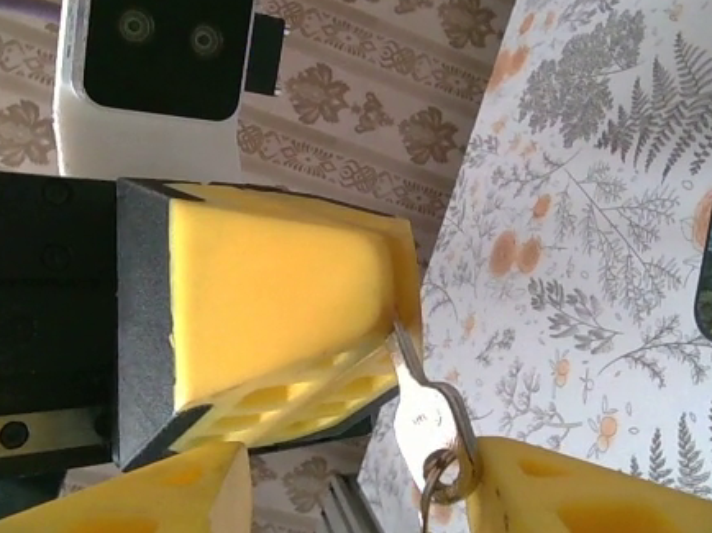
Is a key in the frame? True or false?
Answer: true
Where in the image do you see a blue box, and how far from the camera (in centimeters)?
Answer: no blue box in this image
